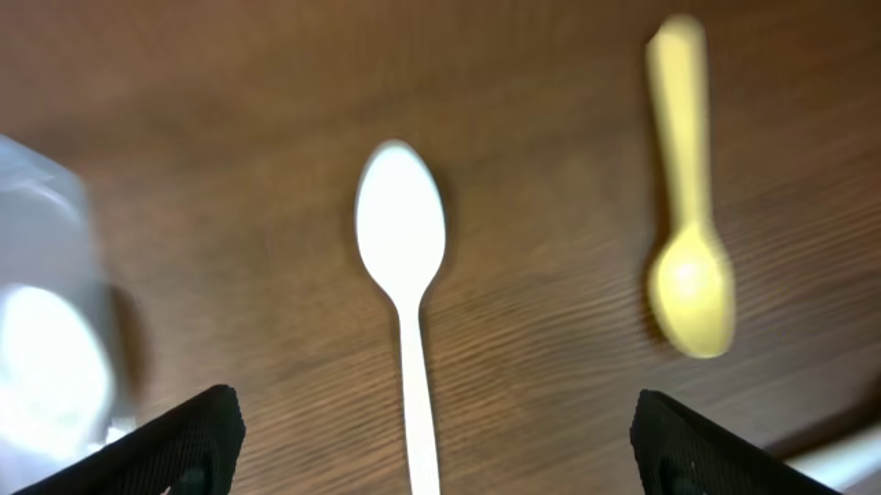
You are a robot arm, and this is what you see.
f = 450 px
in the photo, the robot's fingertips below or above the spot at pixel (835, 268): Below
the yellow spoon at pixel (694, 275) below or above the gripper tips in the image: Above
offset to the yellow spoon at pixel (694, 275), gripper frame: Right 11.2 cm, then down 2.1 cm, then forward 10.0 cm
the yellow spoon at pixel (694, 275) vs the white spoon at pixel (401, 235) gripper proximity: The white spoon
